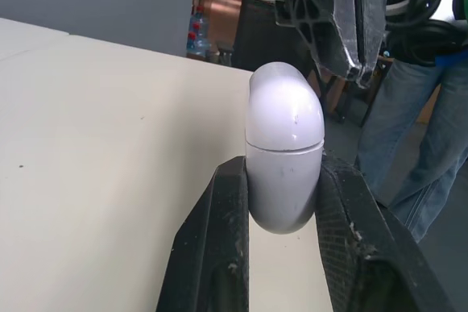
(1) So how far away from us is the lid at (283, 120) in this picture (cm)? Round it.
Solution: 8 cm
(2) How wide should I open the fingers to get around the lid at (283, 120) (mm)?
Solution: 19 mm
